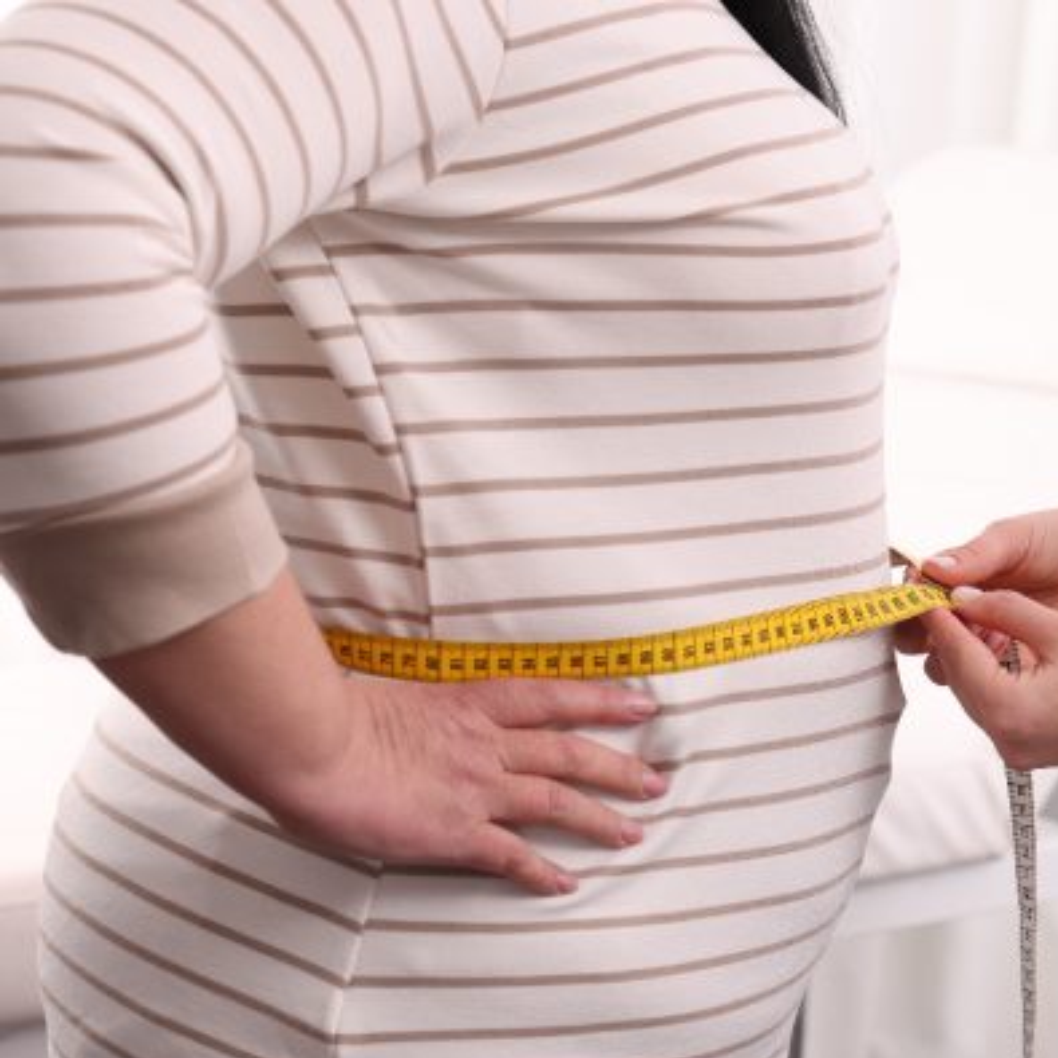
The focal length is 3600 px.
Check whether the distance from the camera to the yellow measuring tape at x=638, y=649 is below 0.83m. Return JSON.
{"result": false}
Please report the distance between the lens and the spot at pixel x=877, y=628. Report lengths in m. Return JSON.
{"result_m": 1.76}
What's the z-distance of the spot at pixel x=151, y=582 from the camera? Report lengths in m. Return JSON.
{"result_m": 1.51}
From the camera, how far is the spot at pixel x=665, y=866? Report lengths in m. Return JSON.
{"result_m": 1.68}
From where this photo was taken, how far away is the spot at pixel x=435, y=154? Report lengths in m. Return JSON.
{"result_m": 1.56}
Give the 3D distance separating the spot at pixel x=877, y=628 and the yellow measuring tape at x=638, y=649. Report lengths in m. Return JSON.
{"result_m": 0.16}
